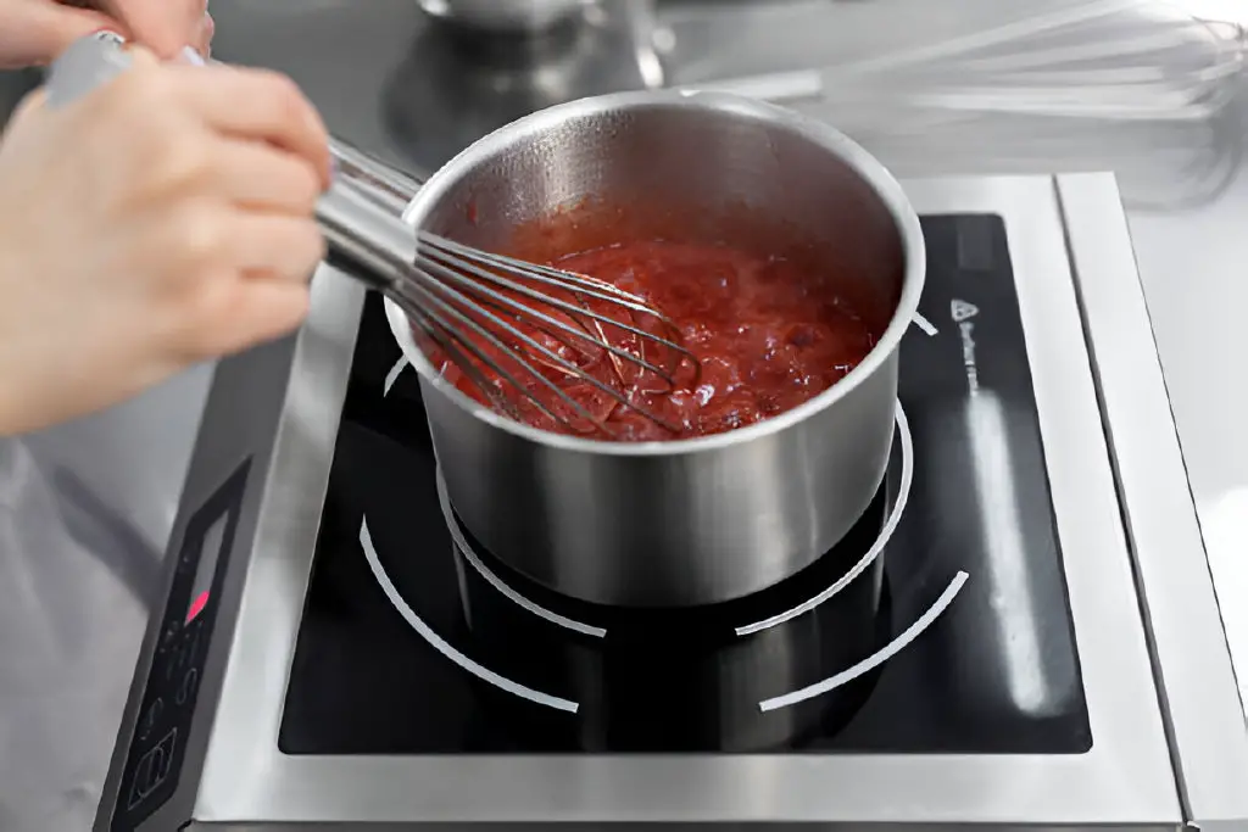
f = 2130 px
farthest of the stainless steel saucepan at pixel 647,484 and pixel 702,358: pixel 702,358
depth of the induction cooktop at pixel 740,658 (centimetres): 74.3
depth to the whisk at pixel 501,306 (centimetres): 71.1
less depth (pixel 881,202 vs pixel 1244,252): pixel 881,202
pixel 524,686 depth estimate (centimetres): 73.8
